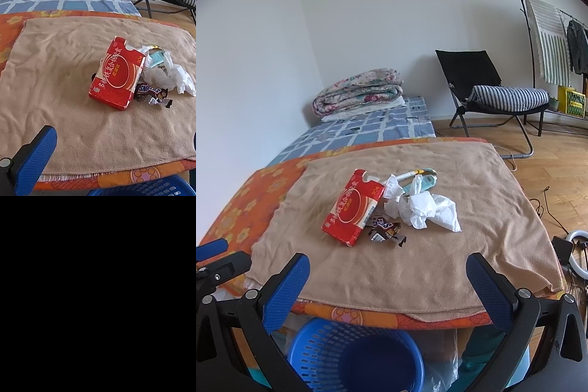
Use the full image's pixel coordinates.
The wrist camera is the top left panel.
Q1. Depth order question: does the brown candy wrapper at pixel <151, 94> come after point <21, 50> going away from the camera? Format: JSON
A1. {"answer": false}

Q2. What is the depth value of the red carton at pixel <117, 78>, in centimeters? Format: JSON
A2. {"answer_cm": 33.0}

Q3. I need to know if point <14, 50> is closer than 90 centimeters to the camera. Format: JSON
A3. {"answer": true}

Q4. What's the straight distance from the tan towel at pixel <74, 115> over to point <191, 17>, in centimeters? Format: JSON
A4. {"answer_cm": 205.5}

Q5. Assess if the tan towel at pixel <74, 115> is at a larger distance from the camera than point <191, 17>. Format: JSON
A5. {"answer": false}

